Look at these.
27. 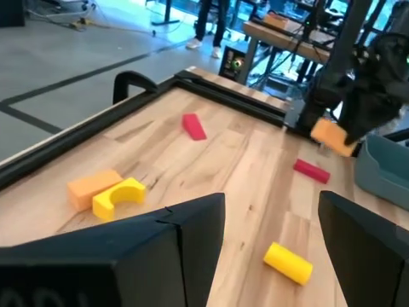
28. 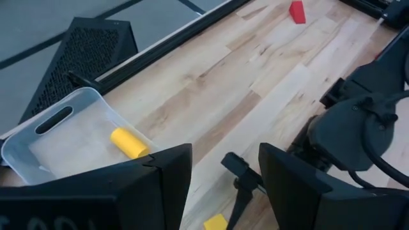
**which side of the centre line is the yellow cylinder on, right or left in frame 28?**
left

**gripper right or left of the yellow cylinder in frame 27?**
left

